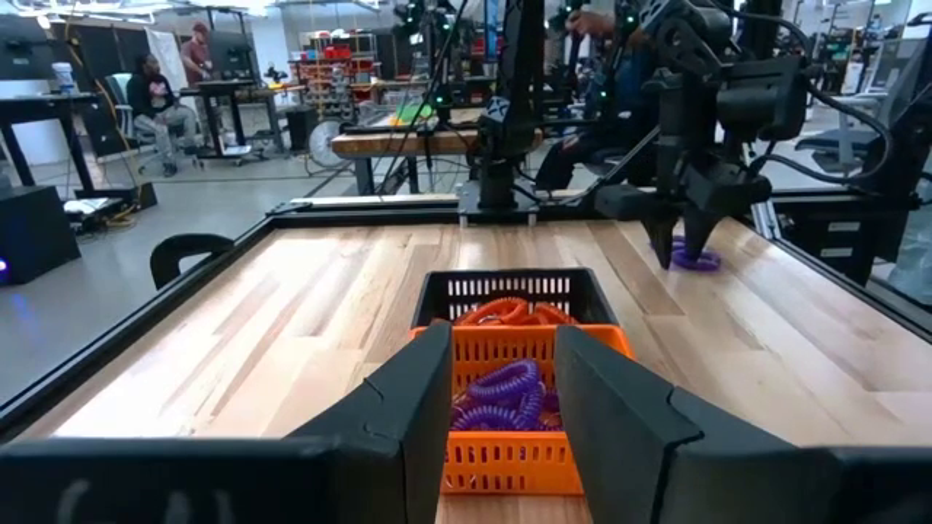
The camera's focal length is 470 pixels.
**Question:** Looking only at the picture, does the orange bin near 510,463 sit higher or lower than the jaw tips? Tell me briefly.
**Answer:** The orange bin near 510,463 is lower in the picture.

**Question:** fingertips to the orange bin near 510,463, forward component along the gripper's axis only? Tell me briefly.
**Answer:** Roughly 11.8 centimetres ahead of the tips.

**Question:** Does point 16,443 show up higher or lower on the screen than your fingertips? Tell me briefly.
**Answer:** Point 16,443 is lower in the picture.

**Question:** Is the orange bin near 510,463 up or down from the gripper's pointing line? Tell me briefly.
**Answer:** It's down in the gripper's frame.

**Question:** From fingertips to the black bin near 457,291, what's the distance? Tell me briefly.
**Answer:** Looks like 35.5 centimetres.

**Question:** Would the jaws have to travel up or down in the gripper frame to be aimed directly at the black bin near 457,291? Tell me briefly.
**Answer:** It's down in the gripper's frame.

